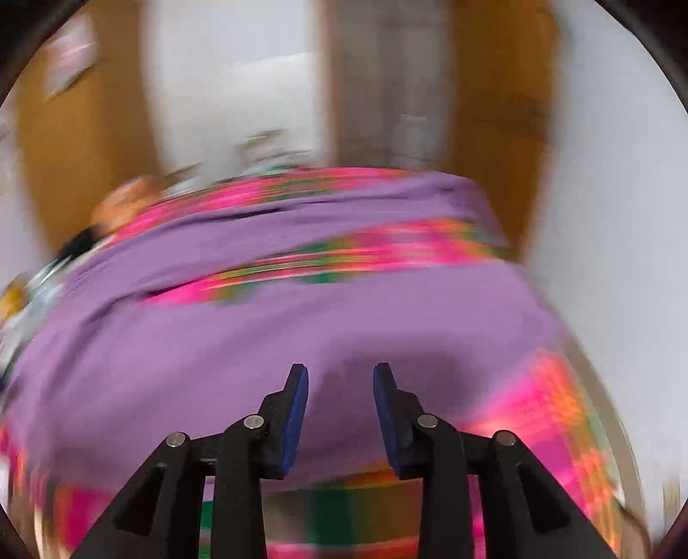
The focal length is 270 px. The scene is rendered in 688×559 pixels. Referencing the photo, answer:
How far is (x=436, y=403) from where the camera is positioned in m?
0.16

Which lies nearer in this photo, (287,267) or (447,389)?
(447,389)

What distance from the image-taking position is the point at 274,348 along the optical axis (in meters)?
0.20

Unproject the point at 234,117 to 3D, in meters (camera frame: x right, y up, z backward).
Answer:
(-0.589, 1.016, -1.100)

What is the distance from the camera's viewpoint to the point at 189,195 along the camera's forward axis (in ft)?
1.93

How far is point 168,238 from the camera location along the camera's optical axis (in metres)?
0.35

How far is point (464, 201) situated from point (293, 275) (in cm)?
28.8

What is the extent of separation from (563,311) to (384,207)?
1.19 m

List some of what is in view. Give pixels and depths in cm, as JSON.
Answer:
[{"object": "purple garment", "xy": [301, 336], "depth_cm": 20.9}]

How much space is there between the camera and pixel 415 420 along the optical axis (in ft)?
0.26

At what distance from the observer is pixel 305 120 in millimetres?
1168

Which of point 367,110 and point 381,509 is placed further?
point 367,110

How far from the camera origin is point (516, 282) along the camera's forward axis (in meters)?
0.24

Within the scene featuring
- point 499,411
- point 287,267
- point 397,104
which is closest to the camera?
point 499,411

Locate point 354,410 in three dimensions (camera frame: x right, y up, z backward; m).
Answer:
(0.009, -0.069, -0.160)

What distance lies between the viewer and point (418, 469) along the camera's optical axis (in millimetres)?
64

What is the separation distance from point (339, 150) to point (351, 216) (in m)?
1.20

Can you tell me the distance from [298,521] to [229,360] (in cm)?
12.8
